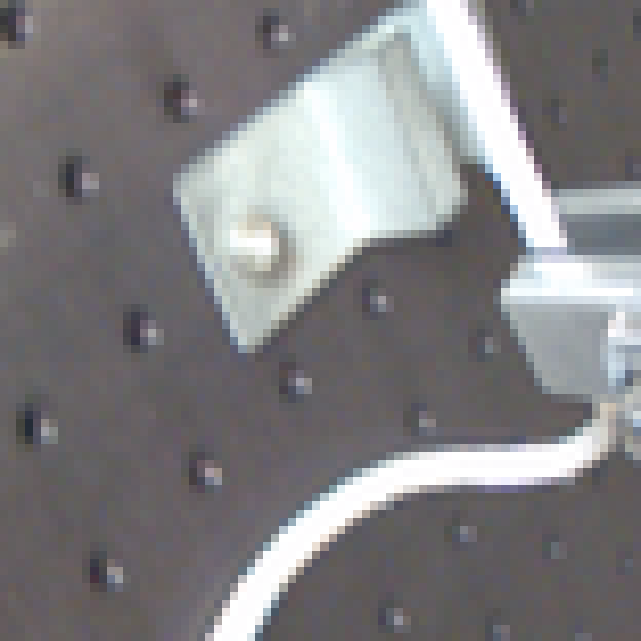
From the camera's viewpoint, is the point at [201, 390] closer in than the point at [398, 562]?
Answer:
Yes.
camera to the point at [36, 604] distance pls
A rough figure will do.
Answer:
6 inches.
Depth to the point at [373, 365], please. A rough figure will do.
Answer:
8 inches.
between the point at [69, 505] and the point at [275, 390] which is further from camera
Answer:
The point at [275, 390].
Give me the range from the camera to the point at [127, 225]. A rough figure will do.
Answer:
6 inches.
